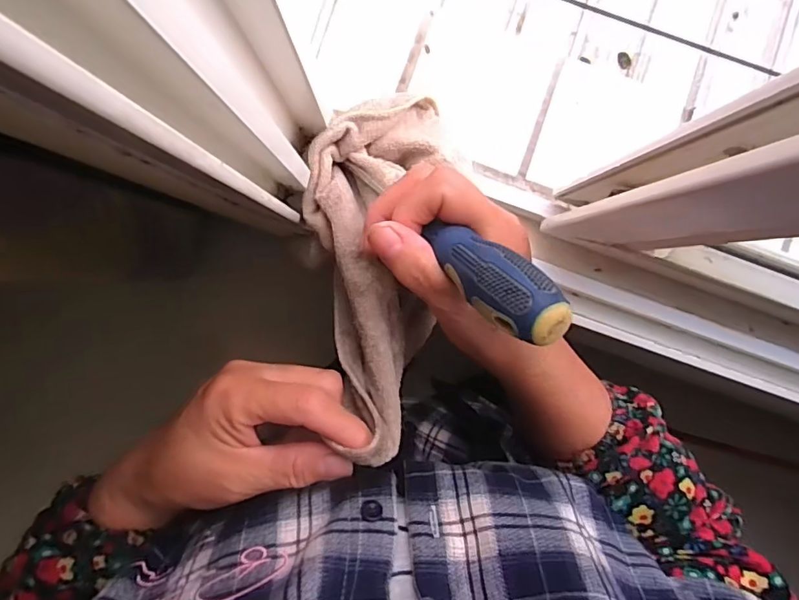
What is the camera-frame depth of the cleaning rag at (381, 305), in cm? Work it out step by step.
Opposite edges: (403, 94), (342, 454)
Real size across the line of sight ~ 22.5 cm
Size in the image = sqrt((403 - 342)**2 + (454 - 94)**2) = 365 px
Focal length ~ 510 px
Distance = focal length * real size / size in the image = 510 * 22.5 / 365 = 31.4 cm
